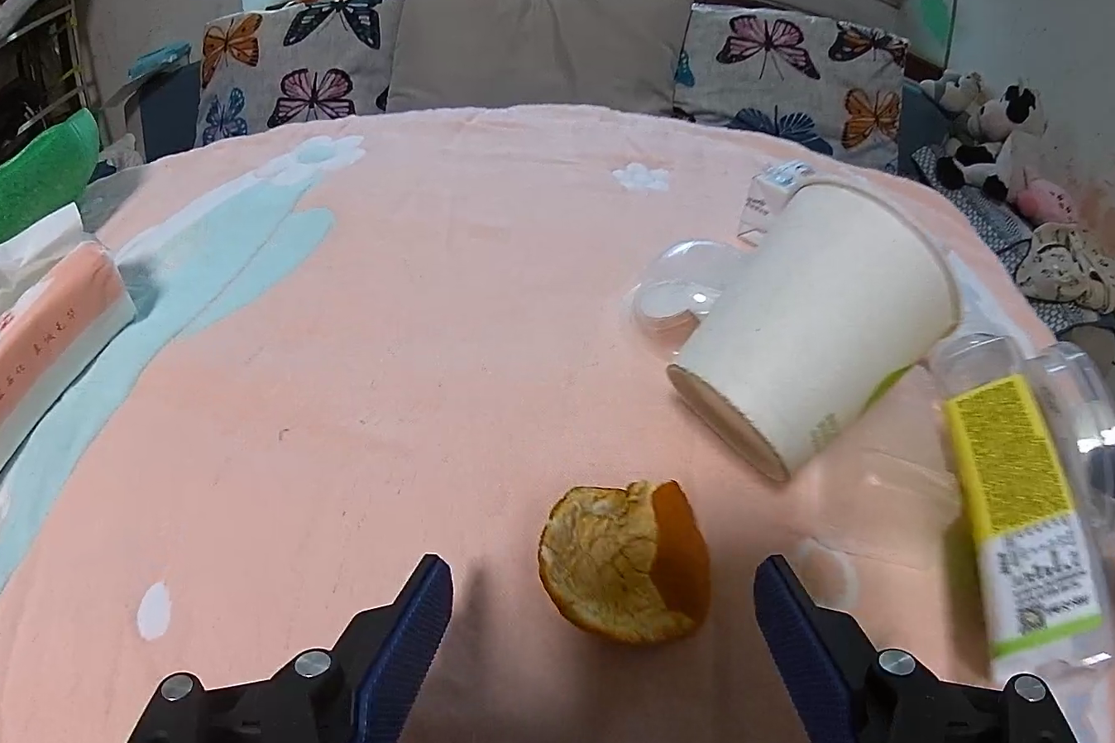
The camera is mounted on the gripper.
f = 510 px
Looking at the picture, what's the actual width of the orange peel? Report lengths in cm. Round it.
4
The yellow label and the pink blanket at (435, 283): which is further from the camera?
pink blanket
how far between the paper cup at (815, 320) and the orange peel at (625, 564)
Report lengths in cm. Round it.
8
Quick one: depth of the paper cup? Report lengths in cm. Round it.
13
